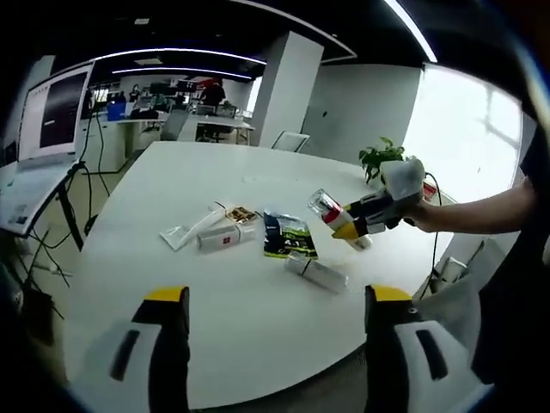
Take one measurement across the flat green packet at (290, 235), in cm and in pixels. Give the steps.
Actual span ≈ 11.5 cm
Endpoints: (264, 234), (311, 236)
Span in pixels = √((311 − 264)² + (236 − 234)²) = 47 px
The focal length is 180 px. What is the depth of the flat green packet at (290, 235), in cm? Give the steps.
Depth = focal length × actual span / span in pixels = 180 × 11.5 / 47 = 44.0 cm
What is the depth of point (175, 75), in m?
4.174
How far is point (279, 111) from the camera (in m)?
2.737
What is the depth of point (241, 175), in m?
0.684
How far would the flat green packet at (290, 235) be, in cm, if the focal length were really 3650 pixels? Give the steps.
Depth = focal length × actual span / span in pixels = 3650 × 11.5 / 47 = 893.1 cm
